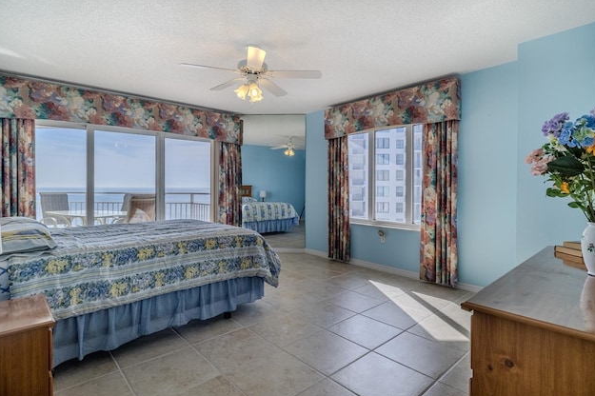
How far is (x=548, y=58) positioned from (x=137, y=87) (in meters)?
4.54

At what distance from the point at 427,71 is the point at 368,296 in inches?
103

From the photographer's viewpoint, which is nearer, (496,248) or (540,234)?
(540,234)

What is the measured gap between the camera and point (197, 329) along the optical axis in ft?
8.68

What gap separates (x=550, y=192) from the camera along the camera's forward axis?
1.54m

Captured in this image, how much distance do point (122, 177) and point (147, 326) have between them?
118 inches

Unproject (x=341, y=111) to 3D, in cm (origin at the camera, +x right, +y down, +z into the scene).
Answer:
(69, -137, 491)

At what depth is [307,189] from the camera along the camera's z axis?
5729mm

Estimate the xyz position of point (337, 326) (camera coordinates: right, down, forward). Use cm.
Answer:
(35, 112, 271)

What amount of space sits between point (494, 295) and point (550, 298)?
19 centimetres

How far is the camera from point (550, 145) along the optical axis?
4.84 feet

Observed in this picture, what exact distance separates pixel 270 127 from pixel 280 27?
3946 mm

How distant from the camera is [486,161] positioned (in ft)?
11.4

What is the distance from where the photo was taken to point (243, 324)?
2.75 meters

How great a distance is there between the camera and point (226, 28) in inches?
100

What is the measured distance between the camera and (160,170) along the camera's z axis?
497 centimetres

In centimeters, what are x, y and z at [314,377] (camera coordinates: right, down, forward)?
(11, 115, 197)

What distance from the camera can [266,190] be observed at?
29.2 ft

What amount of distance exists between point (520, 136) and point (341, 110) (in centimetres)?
257

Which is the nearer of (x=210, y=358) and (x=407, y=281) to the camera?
(x=210, y=358)

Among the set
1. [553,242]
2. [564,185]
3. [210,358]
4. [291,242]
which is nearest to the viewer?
[564,185]

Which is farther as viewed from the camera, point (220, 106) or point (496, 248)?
point (220, 106)

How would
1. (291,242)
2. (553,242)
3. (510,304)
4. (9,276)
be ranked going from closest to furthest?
(510,304)
(9,276)
(553,242)
(291,242)
